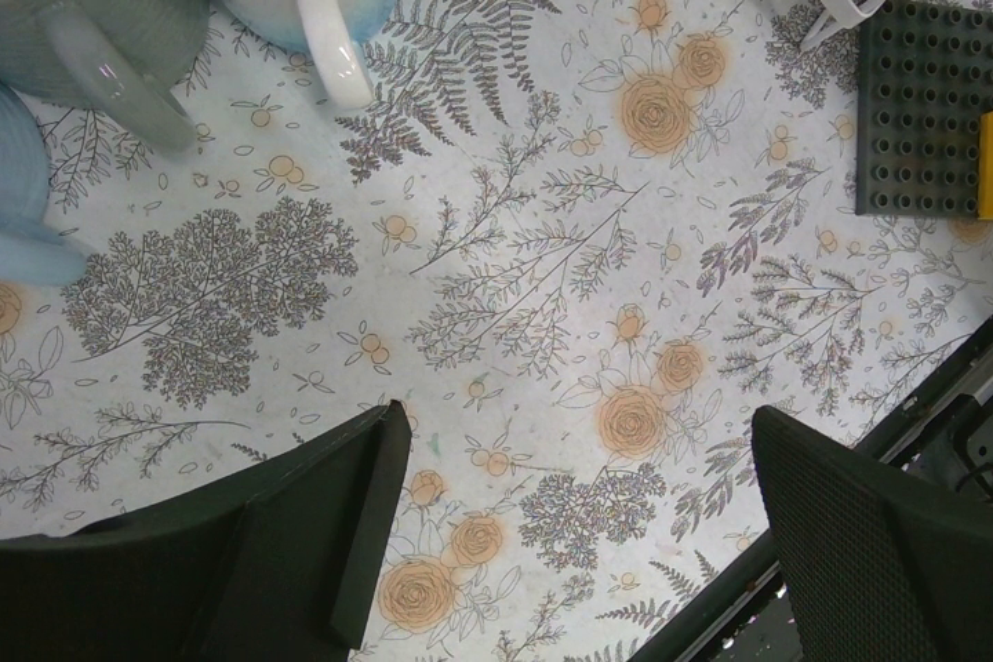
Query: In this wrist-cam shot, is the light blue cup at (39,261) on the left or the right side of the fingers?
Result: left
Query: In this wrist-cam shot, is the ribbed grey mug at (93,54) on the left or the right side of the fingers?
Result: left
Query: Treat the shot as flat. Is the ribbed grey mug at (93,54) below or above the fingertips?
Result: above
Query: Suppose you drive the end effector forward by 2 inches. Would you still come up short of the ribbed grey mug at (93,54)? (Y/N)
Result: Y
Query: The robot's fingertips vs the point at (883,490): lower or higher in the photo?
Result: higher
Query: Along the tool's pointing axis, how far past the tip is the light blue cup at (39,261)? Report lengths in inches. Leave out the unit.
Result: 3.3
